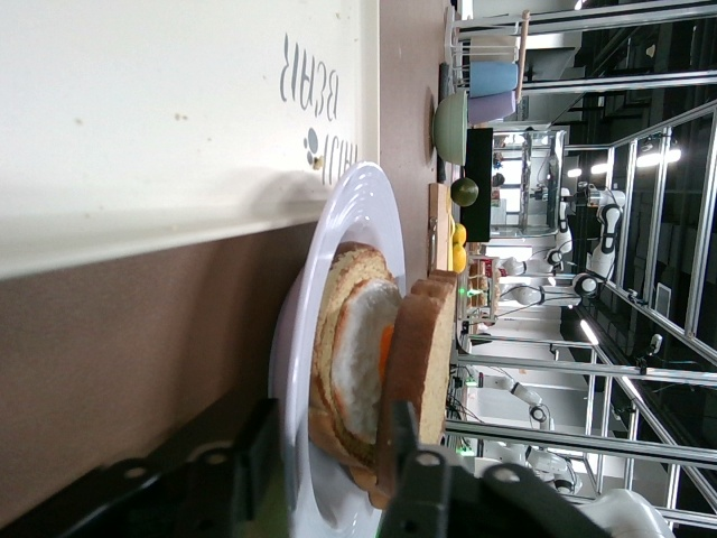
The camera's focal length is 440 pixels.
Estimate the distance between the camera and the spot at column 450, row 119. Tell me briefly.
30.1 inches from the camera.
Find the depth of the spot at column 186, row 38. Tell me briefly.
5.1 inches or so.
which one is more distant the spot at column 430, row 379 or the spot at column 143, row 311
Tell me briefly.
Looks like the spot at column 430, row 379.
Camera-to-spot at column 290, row 163 range? Tell me briefly.
The spot at column 290, row 163 sits about 8.1 inches away.
